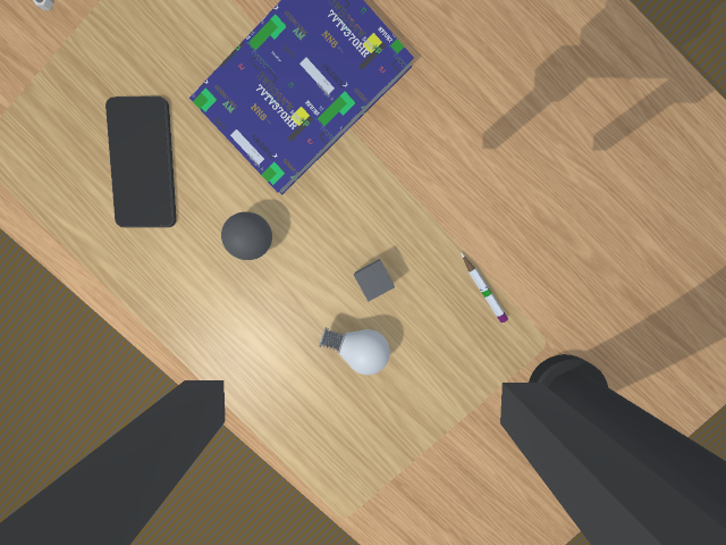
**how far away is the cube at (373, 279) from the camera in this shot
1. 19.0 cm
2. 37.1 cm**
2

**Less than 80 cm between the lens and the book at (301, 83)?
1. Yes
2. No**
1

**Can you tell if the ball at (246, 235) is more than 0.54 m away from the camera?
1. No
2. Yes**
1

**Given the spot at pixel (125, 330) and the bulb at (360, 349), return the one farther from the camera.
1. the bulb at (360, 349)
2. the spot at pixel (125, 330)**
2

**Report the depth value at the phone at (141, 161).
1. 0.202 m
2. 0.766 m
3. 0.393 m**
3

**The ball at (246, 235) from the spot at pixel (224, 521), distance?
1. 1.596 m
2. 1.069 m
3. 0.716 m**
1

